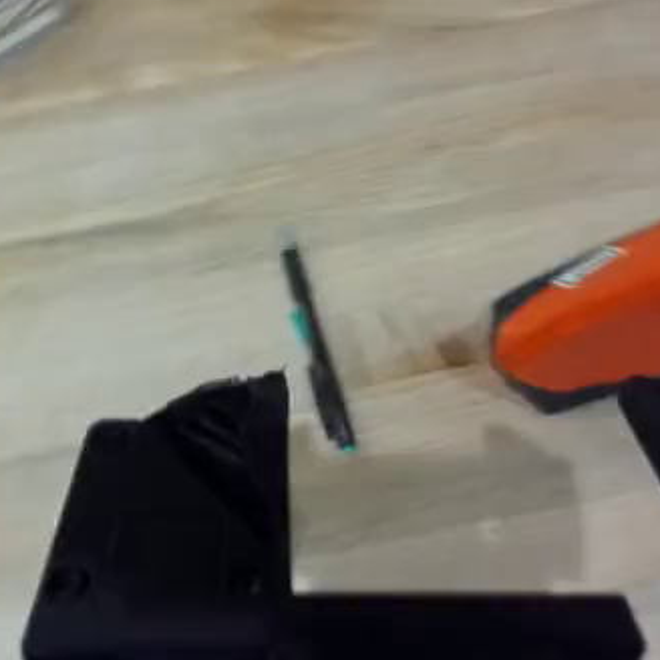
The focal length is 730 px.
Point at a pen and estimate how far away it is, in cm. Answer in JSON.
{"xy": [328, 399], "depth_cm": 43.8}
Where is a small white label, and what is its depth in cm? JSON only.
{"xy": [592, 262], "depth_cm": 41.3}
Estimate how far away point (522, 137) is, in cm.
47.6
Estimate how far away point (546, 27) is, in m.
0.49
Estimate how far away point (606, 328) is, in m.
0.37
